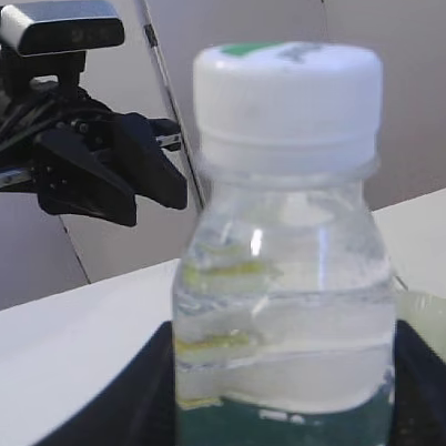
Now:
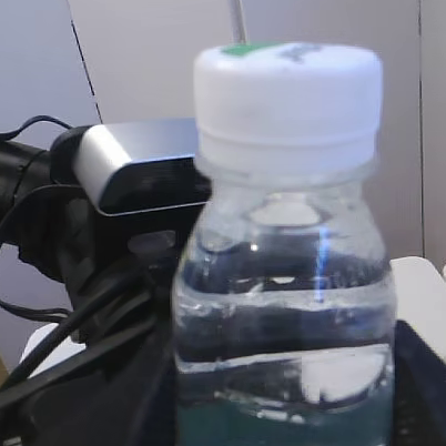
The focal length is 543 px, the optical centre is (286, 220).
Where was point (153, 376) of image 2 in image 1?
on the gripper
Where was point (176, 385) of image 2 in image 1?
on the gripper
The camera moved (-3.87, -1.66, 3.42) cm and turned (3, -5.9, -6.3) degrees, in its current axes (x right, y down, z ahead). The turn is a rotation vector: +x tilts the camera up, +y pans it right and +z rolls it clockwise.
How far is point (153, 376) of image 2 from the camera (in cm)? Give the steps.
In image 1: it moves with the camera, so can't triangulate
Estimated depth: about 9.1 cm
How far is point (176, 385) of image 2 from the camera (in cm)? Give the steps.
In image 1: it moves with the camera, so can't triangulate
Estimated depth: about 9.3 cm
